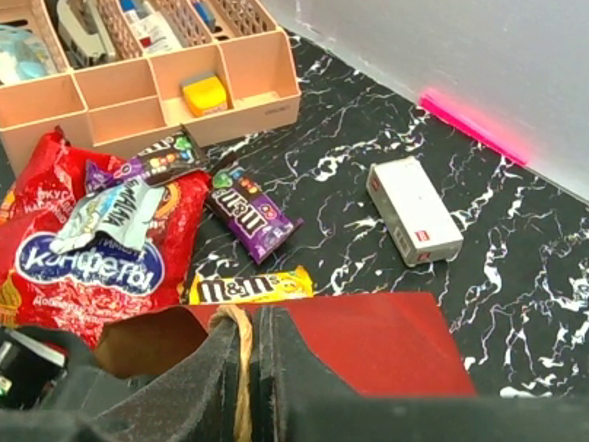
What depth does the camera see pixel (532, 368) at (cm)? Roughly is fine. 53
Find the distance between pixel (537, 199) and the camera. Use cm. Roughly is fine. 67
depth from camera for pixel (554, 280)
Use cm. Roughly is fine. 60
